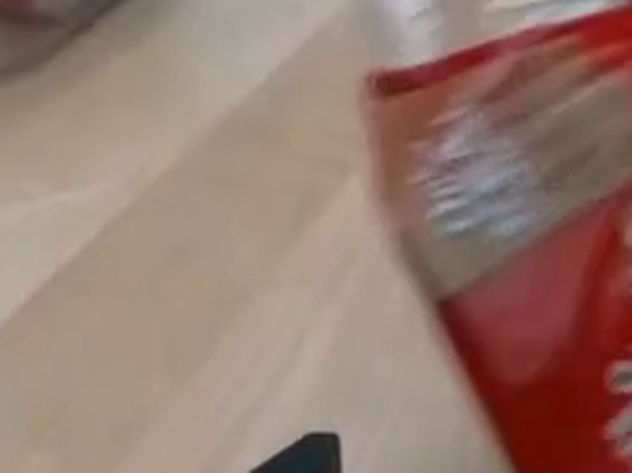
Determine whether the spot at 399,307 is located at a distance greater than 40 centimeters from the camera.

Nope

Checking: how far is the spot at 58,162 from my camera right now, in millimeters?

272 millimeters

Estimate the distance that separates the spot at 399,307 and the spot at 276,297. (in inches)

1.4 inches

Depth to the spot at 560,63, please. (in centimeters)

13.6 centimeters

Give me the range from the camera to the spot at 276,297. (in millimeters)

242 millimeters

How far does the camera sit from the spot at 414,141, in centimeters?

13.4 centimeters

